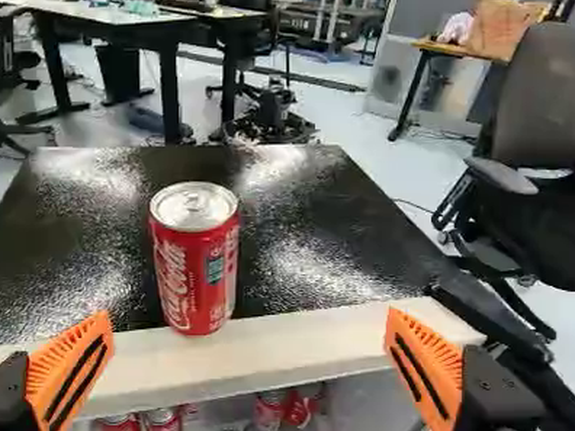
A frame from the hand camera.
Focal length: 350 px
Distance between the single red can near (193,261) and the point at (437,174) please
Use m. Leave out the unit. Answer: 2.63
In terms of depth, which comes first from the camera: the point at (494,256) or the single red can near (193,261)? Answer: single red can near (193,261)
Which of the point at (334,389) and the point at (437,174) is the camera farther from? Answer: point at (437,174)
